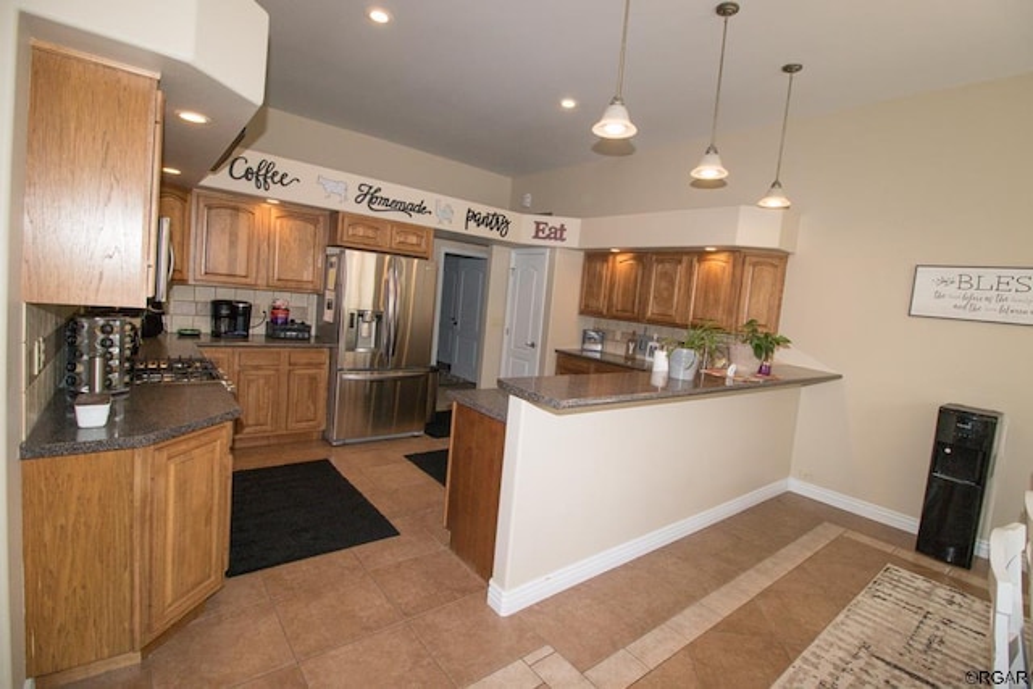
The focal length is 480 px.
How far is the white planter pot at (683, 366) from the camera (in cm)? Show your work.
Edges: (683, 347), (683, 381)
Actual size ≈ 22.3 cm
Size in the image = 381 − 347 = 34 px
Distance from the camera = focal length × actual size ÷ size in the image = 480 × 22.3 ÷ 34 = 314.8 cm
